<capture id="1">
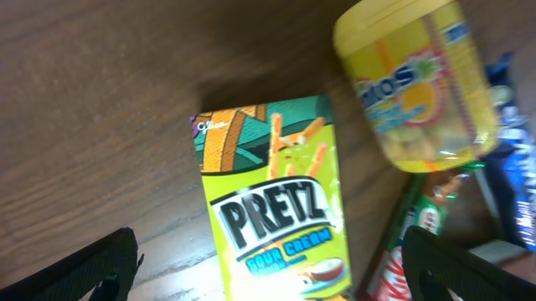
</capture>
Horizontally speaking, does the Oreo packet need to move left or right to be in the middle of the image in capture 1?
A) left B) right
A
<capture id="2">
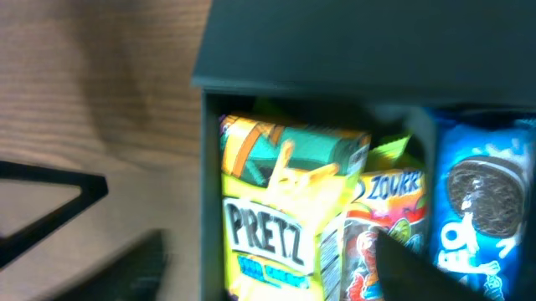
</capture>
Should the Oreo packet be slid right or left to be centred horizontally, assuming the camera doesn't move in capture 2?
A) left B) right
A
